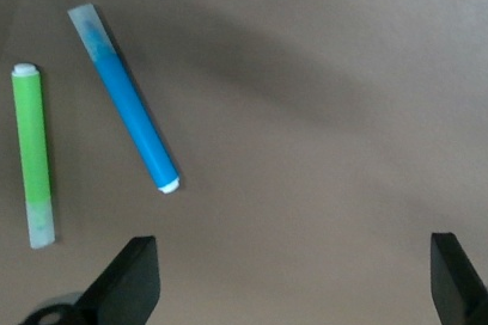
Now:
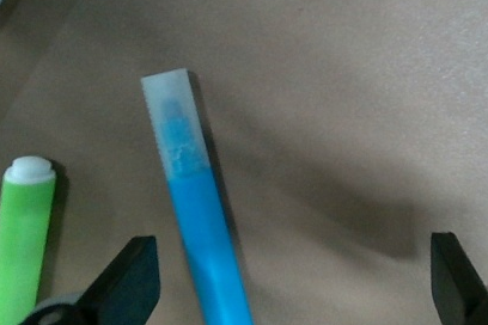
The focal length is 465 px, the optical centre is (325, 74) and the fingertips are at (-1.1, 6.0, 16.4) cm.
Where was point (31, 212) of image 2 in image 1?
[30, 92]
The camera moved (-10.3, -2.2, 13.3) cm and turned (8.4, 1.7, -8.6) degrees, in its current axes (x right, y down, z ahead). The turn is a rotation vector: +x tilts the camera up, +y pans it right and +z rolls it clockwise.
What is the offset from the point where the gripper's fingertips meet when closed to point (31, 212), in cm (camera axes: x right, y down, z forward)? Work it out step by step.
In image 1: (30, 92)
Lens distortion: small
Without the rotation = (30, 92) rotated by (-8.4, -1.7, 8.6) degrees = (3, 115)
Parallax in y = 115 - 212 = -97 px
Pixels from centre = 115 - 74 = 41 px
Depth = (focal length * move down - pixels from centre * move ahead) / parallax = (465 * (-2.2) - 41 * 13.3) / (-97) = (-1023 - 545.3) / (-97) = -1568.3 / (-97) = 16.2 cm
Right of the camera = (x - centre x) * depth / focal length = (31 - 325) * 16.2 / 465 = -10.2 cm
Down from the camera = (y - centre y) * depth / focal length = (212 - 74) * 16.2 / 465 = 4.8 cm
Offset = (right, down, depth) - fingertips = (-10.2, 4.8, 16.2) - (-1.1, 6.0, 16.4) = (-9.1, -1.2, -0.2) cm
Between the fingers? no
